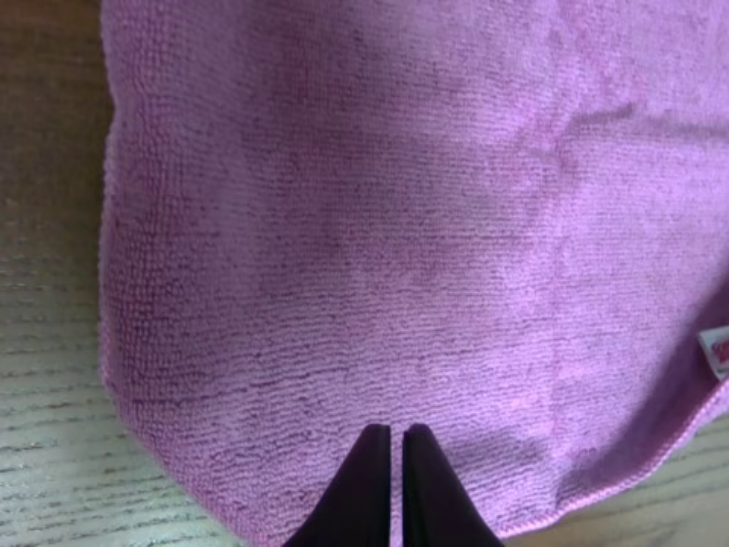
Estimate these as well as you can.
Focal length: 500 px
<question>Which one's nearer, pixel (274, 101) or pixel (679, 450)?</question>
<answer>pixel (274, 101)</answer>
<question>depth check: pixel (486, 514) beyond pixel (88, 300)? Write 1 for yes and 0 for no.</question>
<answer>1</answer>
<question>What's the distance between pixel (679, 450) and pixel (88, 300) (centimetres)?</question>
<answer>23 cm</answer>
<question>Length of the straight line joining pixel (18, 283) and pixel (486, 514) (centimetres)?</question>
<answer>15 cm</answer>
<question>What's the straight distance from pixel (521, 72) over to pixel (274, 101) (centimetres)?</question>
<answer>8 cm</answer>
